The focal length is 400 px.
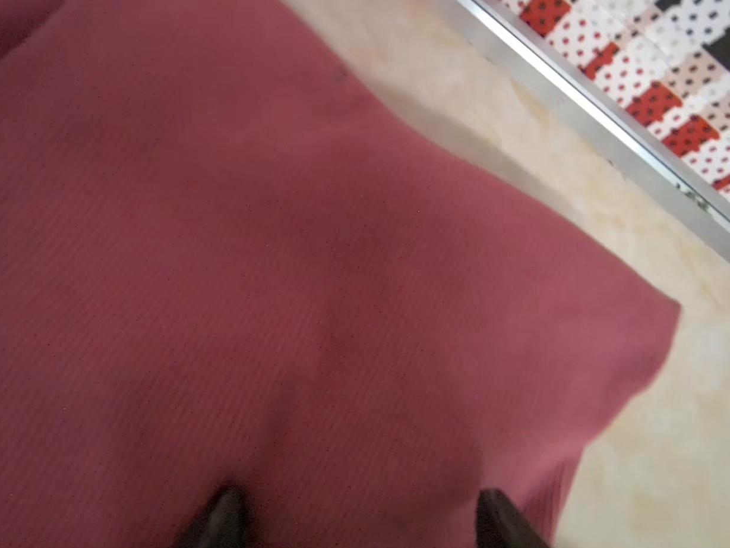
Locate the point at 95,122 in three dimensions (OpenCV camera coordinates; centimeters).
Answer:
(-6.7, -3.5, 9.8)

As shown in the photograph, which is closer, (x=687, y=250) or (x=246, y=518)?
(x=246, y=518)

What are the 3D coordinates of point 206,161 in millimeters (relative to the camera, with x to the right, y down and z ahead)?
(-43, -28, 107)

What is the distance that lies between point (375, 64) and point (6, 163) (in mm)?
118

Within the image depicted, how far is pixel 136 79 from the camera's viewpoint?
0.339ft

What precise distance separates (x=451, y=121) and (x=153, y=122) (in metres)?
0.11

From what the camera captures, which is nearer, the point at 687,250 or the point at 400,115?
the point at 400,115

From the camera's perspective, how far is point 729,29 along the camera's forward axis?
0.614 ft

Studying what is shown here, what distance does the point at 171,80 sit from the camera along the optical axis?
0.351 feet

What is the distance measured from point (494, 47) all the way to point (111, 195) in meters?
0.19

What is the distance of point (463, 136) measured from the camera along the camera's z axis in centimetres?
16.1

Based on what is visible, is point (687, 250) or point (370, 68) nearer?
point (370, 68)

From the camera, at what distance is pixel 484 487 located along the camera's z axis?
112mm

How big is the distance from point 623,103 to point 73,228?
0.27 m

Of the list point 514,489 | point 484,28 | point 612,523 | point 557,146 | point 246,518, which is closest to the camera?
point 246,518

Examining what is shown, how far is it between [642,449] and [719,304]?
86mm

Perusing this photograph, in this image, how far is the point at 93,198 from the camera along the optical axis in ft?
0.31

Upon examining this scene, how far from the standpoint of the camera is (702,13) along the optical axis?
187 mm

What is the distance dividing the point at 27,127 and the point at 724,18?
26.7cm

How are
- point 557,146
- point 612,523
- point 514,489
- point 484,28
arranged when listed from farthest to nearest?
point 484,28 → point 557,146 → point 612,523 → point 514,489

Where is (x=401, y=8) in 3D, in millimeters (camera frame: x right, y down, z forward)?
(14, -99, 163)

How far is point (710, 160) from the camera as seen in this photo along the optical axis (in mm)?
241

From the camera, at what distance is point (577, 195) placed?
17.7 centimetres
